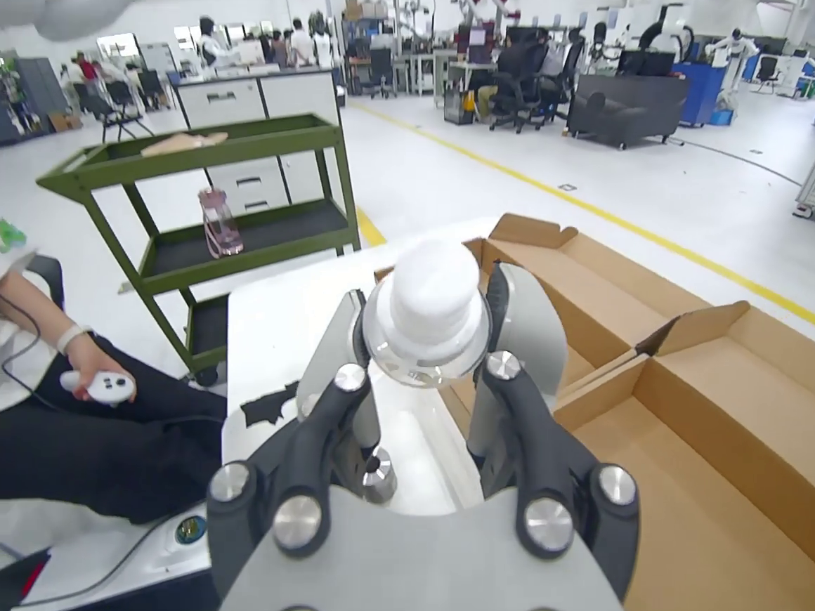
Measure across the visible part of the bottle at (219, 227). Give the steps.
Actual span ~ 20.1 cm
Edges: (208, 188), (228, 255)
Apparent span = sqrt((228 - 208)**2 + (255 - 188)**2) = 70 px
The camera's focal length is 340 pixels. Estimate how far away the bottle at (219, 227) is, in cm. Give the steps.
Depth = focal length * actual span / apparent span = 340 * 20.1 / 70 = 97.6 cm
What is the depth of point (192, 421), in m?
0.607
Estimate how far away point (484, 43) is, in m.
4.257
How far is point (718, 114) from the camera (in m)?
3.869
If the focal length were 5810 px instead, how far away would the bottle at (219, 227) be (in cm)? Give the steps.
Depth = focal length * actual span / apparent span = 5810 * 20.1 / 70 = 1668.3 cm
